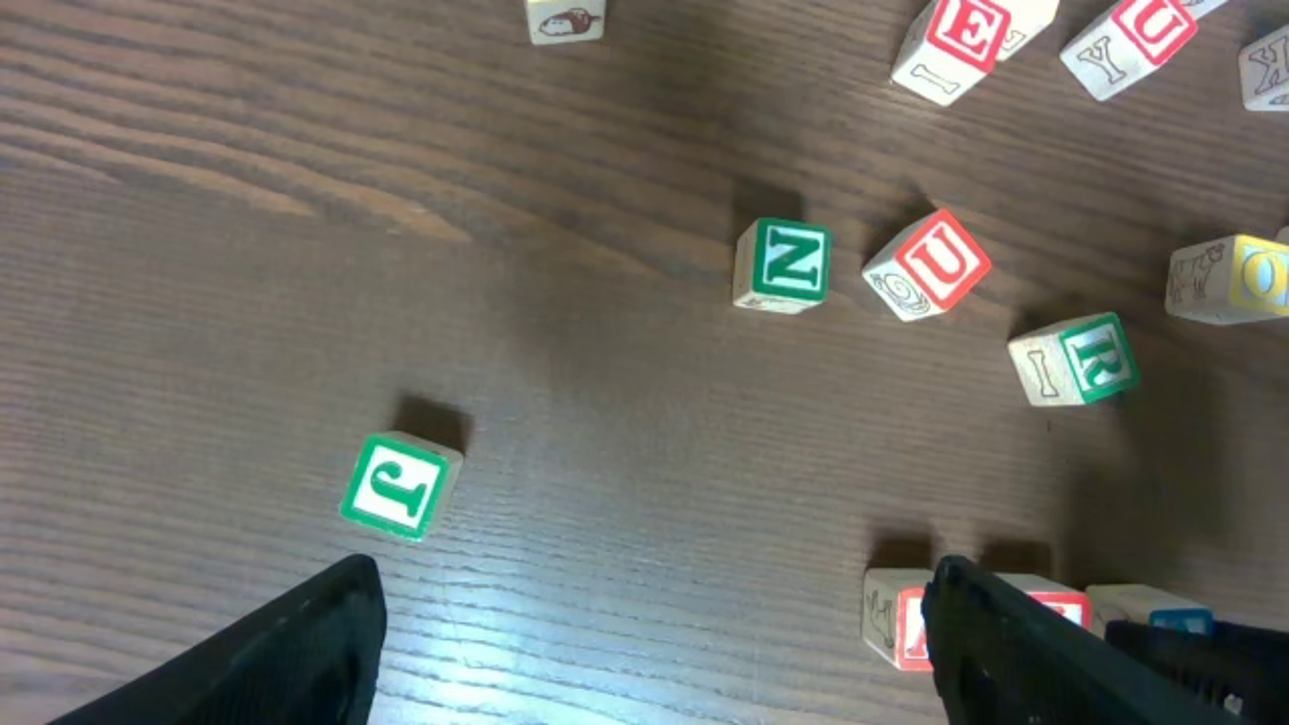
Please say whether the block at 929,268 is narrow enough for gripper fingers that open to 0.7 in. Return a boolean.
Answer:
false
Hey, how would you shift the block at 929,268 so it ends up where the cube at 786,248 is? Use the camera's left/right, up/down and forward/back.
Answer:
left: 2.2 in; up: 0.3 in; back: 0.2 in
